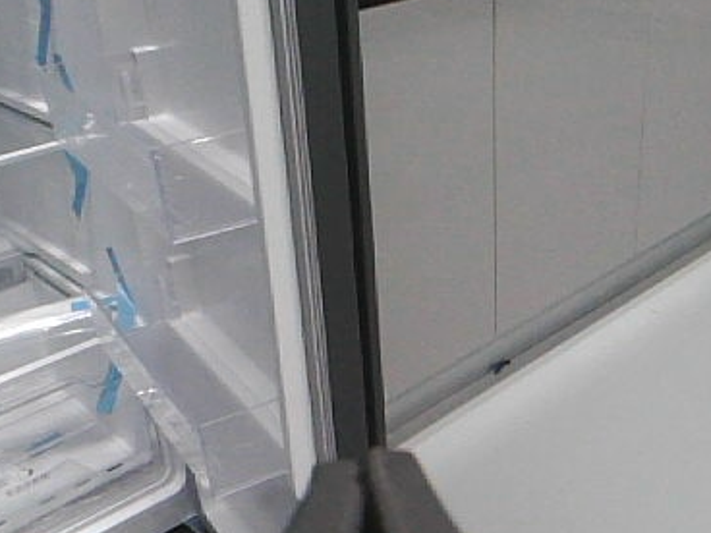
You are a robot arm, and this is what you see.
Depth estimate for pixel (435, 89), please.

Around 55.3 inches.

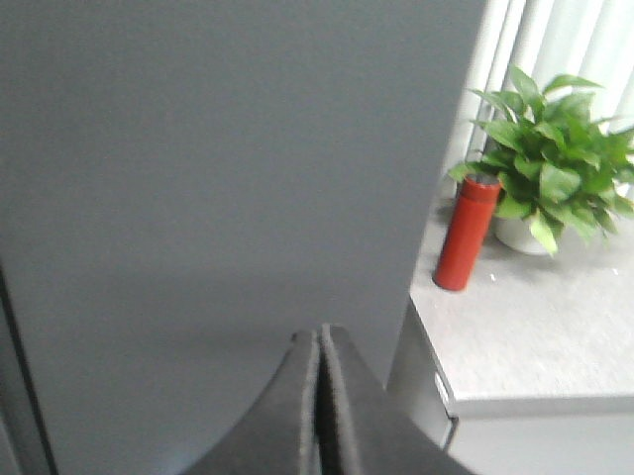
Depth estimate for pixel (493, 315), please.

Around 34.5 inches.

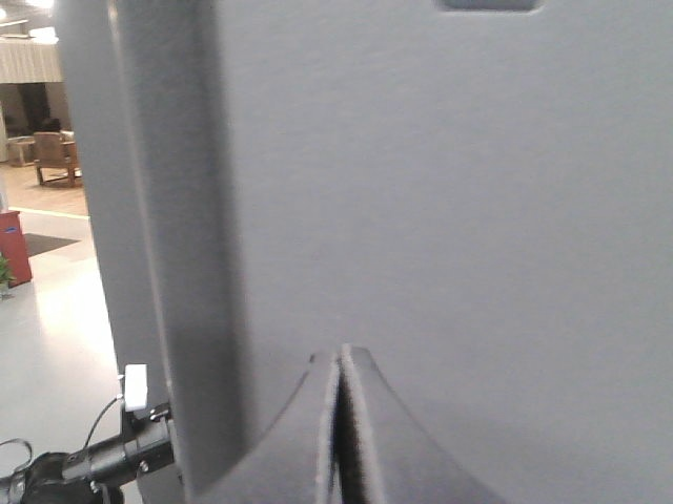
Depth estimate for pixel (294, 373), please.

Around 9.8 inches.

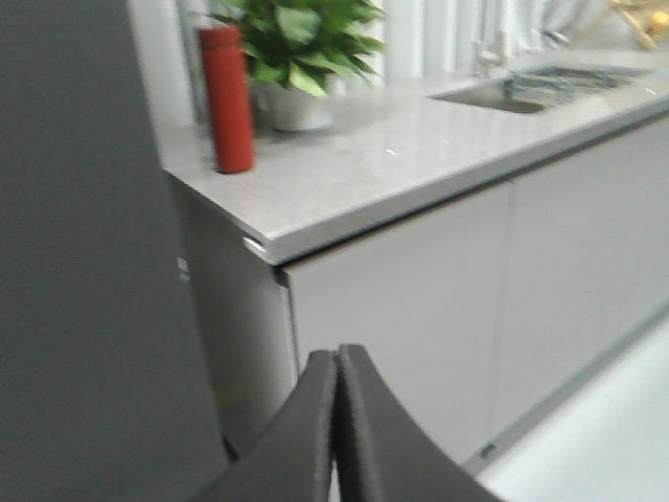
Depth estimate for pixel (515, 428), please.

Around 51.1 inches.

